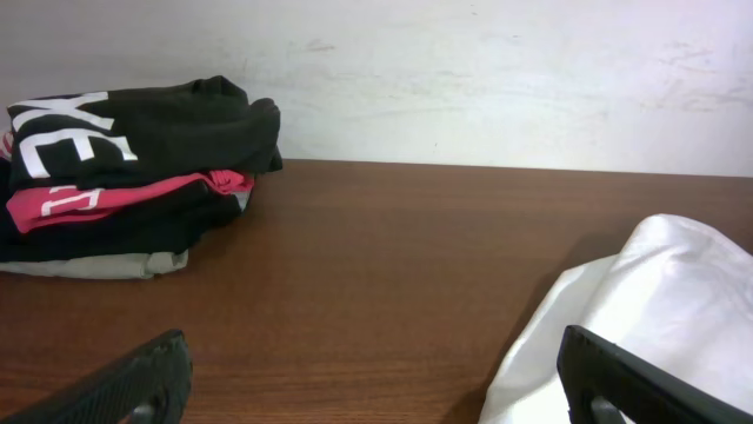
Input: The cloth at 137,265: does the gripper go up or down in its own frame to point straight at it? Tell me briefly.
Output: Shift down.
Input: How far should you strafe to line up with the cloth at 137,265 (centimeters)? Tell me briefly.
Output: Something like 21.9 cm left.
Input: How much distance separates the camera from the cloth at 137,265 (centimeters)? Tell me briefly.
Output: The depth is 34.3 cm.
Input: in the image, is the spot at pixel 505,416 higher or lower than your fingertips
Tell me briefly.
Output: The spot at pixel 505,416 is lower in the image.
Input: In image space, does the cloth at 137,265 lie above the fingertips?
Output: Yes.
